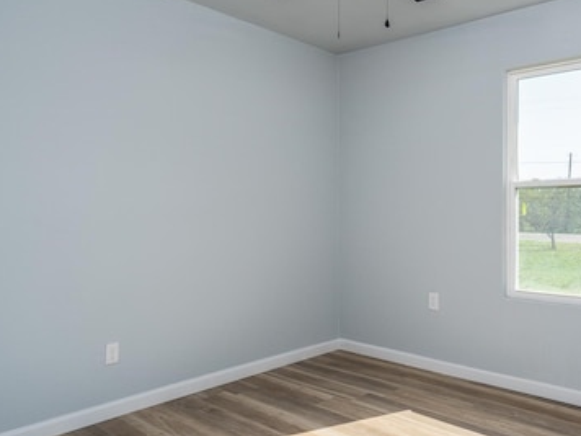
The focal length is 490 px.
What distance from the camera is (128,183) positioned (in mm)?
3196

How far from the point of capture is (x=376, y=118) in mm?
4065

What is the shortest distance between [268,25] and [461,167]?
1.77 meters

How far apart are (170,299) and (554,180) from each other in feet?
8.63

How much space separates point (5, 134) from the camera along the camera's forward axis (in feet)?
9.13

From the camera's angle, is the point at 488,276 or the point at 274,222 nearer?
the point at 488,276

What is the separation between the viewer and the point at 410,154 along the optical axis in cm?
380

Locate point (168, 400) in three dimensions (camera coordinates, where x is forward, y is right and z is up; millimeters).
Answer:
(3326, -742, -1164)

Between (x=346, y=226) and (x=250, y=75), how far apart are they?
147cm

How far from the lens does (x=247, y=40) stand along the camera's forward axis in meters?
3.75

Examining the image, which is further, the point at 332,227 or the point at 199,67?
the point at 332,227

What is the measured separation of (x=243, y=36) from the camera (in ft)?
12.2

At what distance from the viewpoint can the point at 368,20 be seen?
3.50 meters

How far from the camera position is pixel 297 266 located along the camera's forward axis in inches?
161

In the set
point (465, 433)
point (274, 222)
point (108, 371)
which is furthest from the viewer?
point (274, 222)

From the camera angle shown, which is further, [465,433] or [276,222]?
[276,222]

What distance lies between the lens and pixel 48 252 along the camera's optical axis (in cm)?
290

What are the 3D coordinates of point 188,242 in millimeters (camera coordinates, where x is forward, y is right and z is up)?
(3461, -647, -163)

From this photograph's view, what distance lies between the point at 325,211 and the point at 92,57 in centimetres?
207

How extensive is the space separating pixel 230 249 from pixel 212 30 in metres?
1.52

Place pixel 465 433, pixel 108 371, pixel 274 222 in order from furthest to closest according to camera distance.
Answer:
1. pixel 274 222
2. pixel 108 371
3. pixel 465 433

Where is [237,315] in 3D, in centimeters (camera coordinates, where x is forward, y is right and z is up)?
(371, -36, -71)

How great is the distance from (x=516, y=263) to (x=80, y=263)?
2.70 meters
